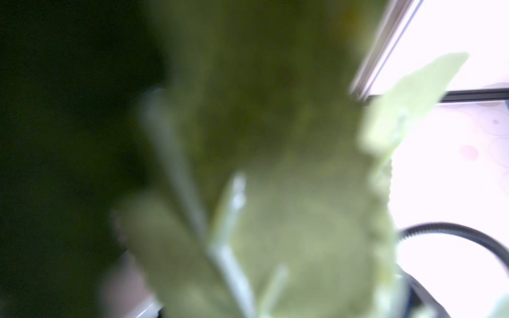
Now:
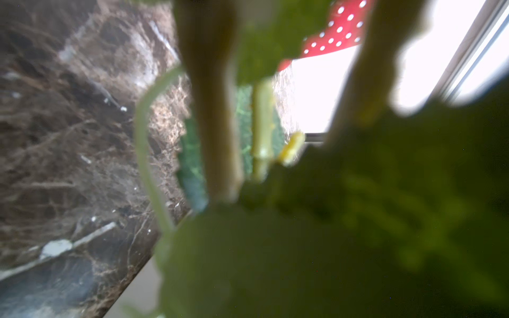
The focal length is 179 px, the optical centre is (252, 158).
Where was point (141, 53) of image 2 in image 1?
out of view
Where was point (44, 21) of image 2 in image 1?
out of view
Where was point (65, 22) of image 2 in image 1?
out of view
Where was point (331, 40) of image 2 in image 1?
out of view
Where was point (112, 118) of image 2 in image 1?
out of view
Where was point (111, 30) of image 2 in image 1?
out of view
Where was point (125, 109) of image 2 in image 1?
out of view
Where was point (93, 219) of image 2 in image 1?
out of view
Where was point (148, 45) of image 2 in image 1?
out of view
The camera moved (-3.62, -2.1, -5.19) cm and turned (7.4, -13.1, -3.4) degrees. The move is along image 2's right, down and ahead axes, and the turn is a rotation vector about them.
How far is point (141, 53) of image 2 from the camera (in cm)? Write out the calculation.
Same point in image 1: out of view, so can't triangulate
Depth ≈ 11.2 cm
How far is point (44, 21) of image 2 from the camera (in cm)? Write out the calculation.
Same point in image 1: out of view, so can't triangulate
Depth ≈ 7.4 cm
